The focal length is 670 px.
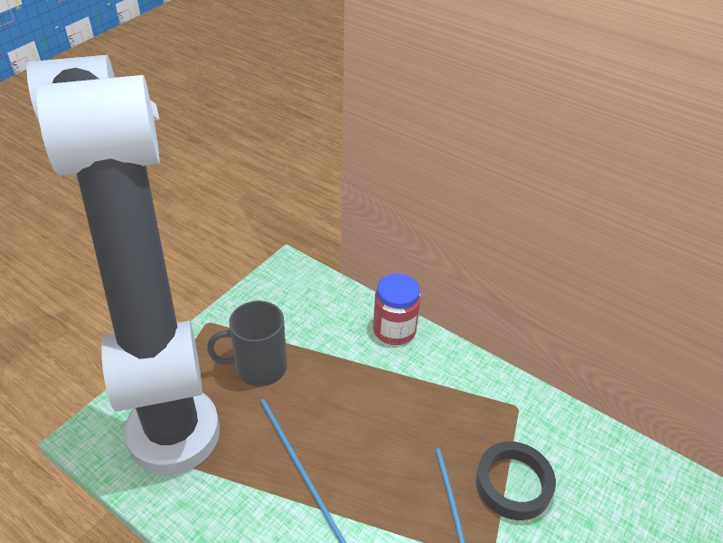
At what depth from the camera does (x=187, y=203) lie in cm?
228.3

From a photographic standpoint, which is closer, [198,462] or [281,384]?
[198,462]

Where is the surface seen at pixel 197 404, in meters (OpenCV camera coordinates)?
(-0.232, 0.187, 0.941)

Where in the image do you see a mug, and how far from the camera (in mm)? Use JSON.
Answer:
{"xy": [255, 354], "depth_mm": 955}

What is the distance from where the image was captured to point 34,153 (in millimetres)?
2465

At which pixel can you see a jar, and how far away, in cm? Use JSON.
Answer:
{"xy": [396, 309], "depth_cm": 101.6}

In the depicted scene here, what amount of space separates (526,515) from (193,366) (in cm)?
46.4

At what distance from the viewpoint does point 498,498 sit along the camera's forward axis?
864mm

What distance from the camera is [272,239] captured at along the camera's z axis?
7.095 feet

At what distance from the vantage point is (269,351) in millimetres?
960

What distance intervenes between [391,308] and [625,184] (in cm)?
38.9

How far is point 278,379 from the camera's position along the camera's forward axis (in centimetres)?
101.8

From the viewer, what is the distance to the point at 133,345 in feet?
2.556

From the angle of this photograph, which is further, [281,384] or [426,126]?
[426,126]

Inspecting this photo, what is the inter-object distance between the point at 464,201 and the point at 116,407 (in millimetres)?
672

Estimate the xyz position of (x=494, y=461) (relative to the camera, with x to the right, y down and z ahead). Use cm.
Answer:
(18.5, 26.3, 92.3)

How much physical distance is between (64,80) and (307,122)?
1881 millimetres

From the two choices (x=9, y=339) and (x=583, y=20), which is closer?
(x=583, y=20)

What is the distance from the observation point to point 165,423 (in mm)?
857
